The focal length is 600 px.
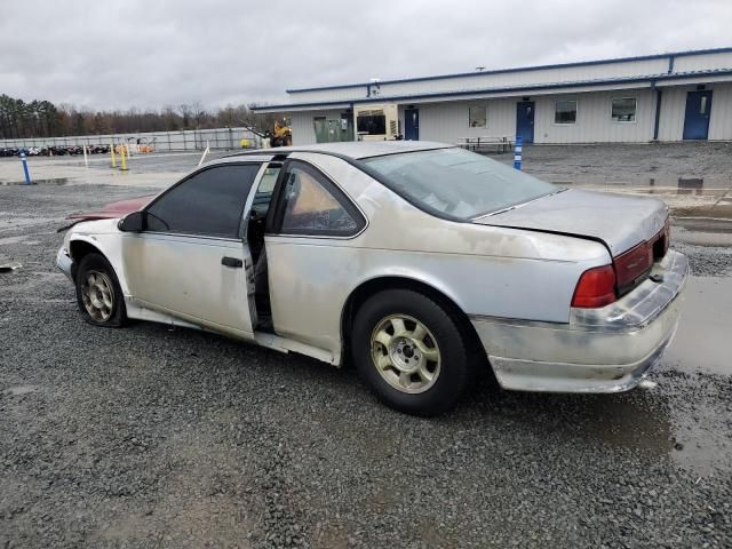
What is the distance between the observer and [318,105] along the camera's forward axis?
3934 cm

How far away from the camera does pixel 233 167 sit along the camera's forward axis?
426 centimetres

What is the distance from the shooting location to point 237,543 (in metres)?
2.50

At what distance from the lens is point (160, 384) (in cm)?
408

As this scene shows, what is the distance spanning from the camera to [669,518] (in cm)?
254

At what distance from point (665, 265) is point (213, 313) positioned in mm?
2955

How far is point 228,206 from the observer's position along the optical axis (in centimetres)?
416

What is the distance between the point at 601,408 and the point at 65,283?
19.9 feet

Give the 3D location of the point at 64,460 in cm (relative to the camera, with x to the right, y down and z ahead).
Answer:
(-161, 99, 318)

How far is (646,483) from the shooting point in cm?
280

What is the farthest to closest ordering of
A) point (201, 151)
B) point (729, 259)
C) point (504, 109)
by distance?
point (201, 151) > point (504, 109) > point (729, 259)

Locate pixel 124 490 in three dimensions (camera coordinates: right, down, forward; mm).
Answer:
(-1177, 1049, 2900)

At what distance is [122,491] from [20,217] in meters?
12.3

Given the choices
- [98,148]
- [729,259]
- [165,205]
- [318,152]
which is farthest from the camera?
[98,148]

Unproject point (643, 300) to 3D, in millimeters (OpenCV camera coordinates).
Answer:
(1417, 131, 3045)

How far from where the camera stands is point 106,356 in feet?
15.2

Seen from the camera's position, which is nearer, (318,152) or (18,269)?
(318,152)

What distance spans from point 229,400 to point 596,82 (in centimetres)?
3071

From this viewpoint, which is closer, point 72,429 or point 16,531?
point 16,531

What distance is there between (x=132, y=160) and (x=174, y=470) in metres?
42.2

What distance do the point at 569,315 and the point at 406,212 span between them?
1.03 meters

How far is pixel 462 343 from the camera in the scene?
316 cm

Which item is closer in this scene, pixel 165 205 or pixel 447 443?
pixel 447 443
